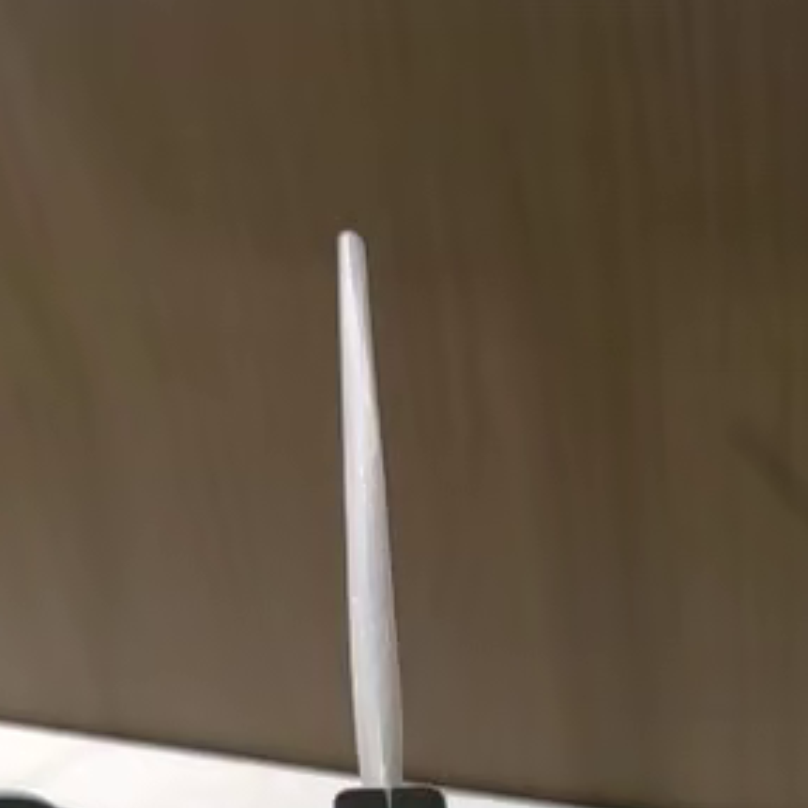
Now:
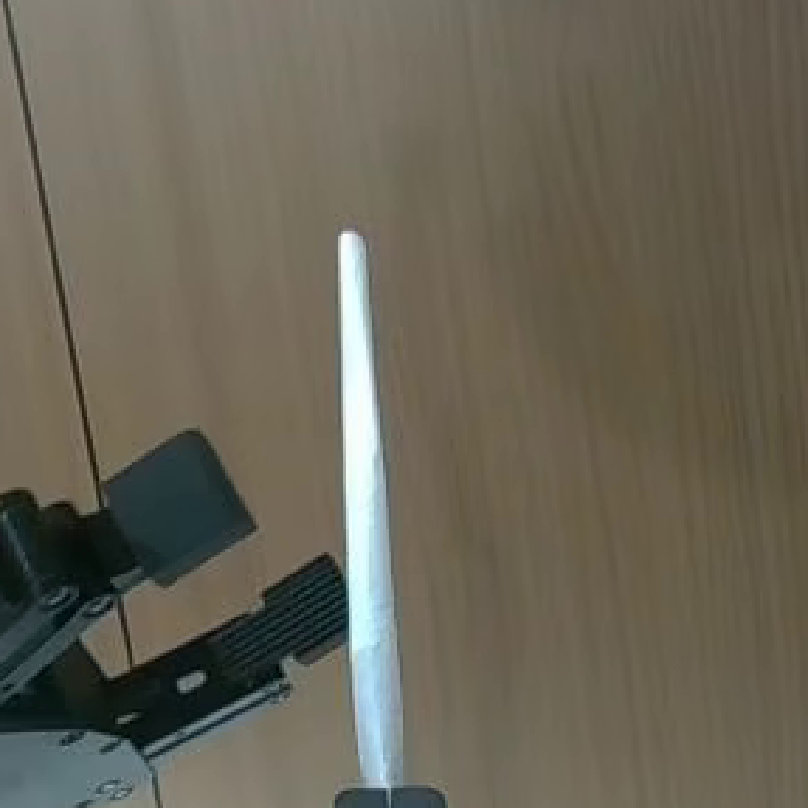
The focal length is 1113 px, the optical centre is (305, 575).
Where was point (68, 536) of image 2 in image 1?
moved
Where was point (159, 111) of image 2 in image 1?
out of view
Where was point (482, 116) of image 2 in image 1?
out of view
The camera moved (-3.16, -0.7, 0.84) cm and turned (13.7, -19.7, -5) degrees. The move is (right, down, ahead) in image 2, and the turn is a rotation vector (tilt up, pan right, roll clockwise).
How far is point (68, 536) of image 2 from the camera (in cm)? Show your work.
Match in image 1: it moved, so can't triangulate
Depth by eye ≈ 18.8 cm
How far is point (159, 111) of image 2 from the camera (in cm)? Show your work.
Match in image 1: out of view, so can't triangulate
Depth by eye ≈ 49.4 cm
